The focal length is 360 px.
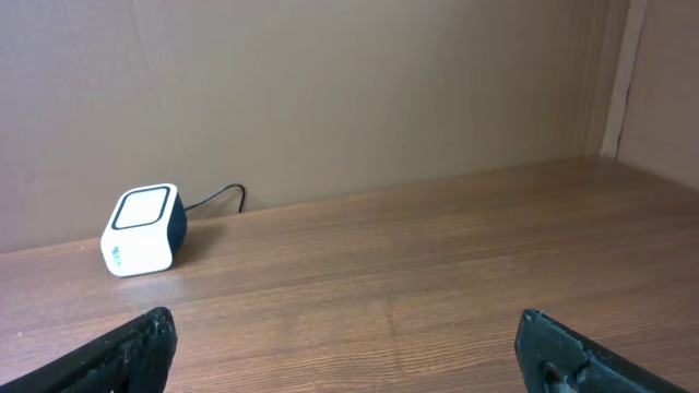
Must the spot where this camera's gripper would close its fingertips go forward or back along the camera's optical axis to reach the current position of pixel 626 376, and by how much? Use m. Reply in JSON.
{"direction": "back", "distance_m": 0.035}

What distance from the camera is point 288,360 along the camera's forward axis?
0.323m

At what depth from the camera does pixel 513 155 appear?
25.94 inches

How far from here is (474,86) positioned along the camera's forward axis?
0.603 meters

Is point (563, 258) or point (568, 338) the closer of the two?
point (568, 338)

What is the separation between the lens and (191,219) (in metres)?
0.643

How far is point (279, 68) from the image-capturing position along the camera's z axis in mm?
561

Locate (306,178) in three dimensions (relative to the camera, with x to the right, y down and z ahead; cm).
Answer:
(-7.1, -3.0, 63.6)

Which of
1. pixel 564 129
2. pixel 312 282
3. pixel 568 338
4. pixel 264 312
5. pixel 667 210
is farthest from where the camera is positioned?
pixel 564 129

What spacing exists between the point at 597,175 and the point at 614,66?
0.652 feet

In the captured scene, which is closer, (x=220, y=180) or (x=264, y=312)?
(x=264, y=312)

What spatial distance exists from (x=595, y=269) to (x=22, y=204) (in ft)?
2.819

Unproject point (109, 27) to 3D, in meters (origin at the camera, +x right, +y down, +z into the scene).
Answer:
(-0.348, -0.247, 0.516)

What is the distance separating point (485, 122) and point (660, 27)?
0.280 m

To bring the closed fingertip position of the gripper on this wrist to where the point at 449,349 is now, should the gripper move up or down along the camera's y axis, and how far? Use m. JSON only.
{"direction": "down", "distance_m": 0.102}

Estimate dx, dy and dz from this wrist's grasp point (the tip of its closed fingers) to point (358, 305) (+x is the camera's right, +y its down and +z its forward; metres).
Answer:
(0.014, 0.083, 0.285)

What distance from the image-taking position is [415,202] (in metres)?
0.584

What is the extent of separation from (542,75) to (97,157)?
30.20 inches

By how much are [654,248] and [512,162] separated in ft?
0.959

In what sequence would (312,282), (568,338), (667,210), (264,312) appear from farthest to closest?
(667,210) > (312,282) > (264,312) > (568,338)

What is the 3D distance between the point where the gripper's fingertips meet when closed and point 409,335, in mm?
263

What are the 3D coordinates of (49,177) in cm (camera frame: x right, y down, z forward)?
(-49.9, -3.0, 59.0)

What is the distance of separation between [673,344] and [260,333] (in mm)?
364

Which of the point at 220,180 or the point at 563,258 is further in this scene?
the point at 220,180

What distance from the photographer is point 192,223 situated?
2.036 ft

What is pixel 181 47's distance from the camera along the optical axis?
0.536m

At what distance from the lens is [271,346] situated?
34.2cm
